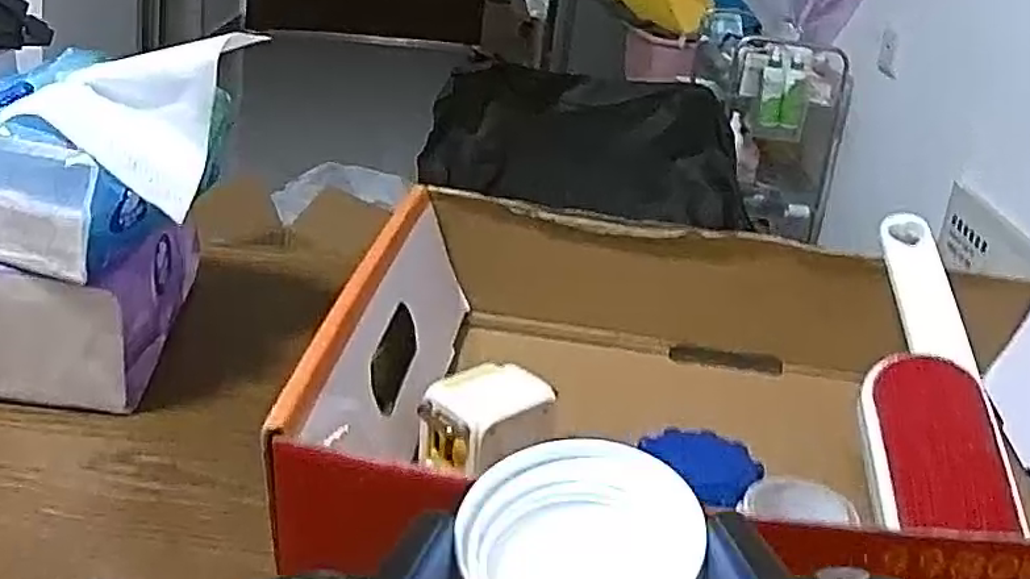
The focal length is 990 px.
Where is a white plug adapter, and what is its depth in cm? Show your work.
Position in the image: (488, 419)
Edge pixels: (420, 420), (554, 420)
Size in pixels = 554 − 420 = 134 px
Actual size ≈ 5.1 cm
Distance = focal length × actual size ÷ size in pixels = 990 × 5.1 ÷ 134 = 37.7 cm
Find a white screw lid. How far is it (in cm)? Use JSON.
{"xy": [580, 553], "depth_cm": 15.2}
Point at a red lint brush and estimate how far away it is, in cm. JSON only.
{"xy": [939, 458], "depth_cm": 35.4}
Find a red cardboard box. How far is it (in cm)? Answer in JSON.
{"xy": [354, 517], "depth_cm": 27.5}
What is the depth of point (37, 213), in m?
0.338
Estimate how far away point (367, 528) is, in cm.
27.7
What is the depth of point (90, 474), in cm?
34.2
